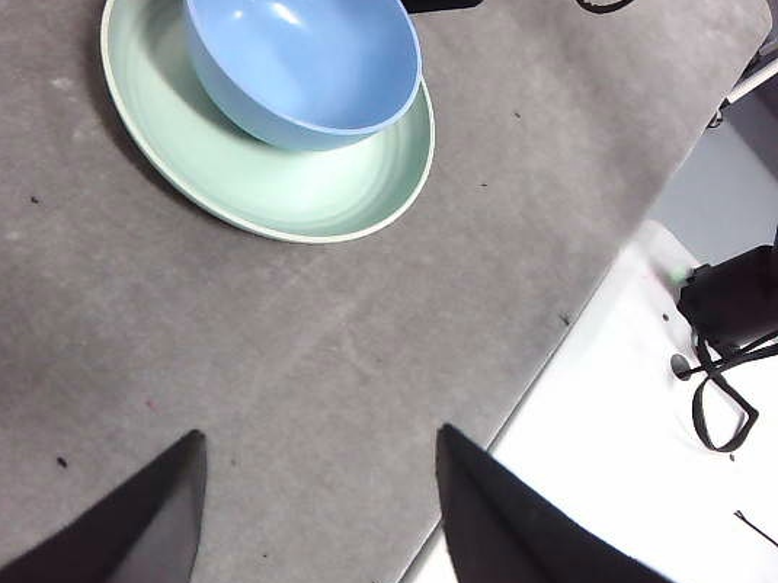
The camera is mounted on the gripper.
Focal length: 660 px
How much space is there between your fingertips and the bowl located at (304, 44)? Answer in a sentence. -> The bowl located at (304, 44) lies roughly 13.5in from the fingertips.
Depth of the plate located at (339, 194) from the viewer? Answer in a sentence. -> The estimated depth of the plate located at (339, 194) from the camera is 15.5in.
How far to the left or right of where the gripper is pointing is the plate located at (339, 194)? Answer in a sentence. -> For the fingers to line up with the plate located at (339, 194), the hand should shift 0.3in right.
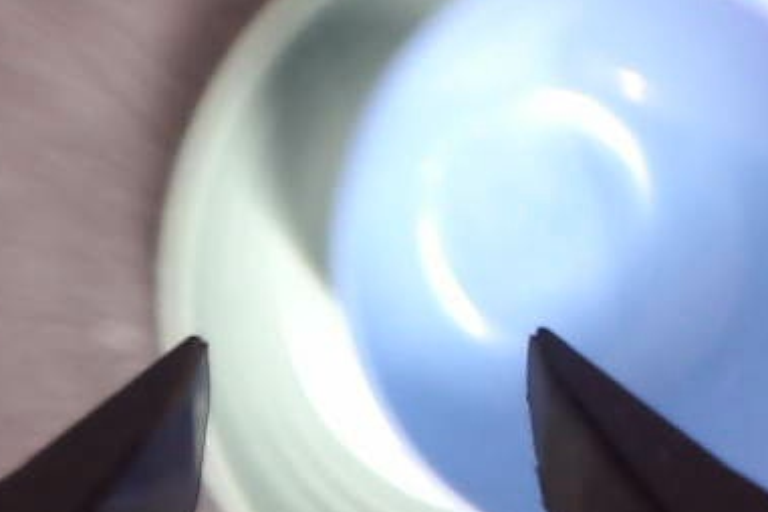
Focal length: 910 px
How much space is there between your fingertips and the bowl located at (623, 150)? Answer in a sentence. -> The bowl located at (623, 150) lies roughly 6.3in from the fingertips.
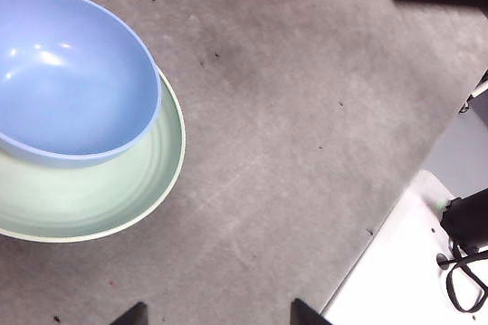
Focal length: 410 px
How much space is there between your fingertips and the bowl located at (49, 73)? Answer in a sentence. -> The bowl located at (49, 73) lies roughly 10.9in from the fingertips.
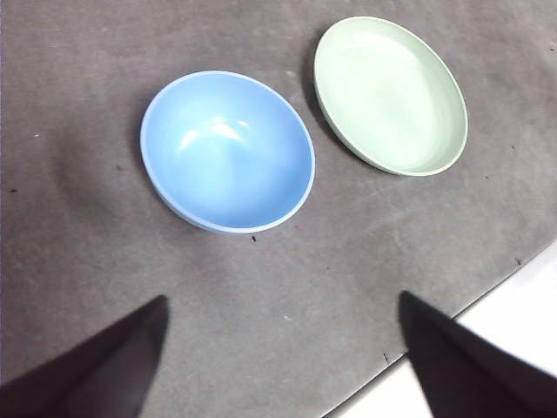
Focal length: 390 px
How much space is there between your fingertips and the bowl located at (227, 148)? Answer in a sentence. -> The bowl located at (227, 148) lies roughly 9.9in from the fingertips.
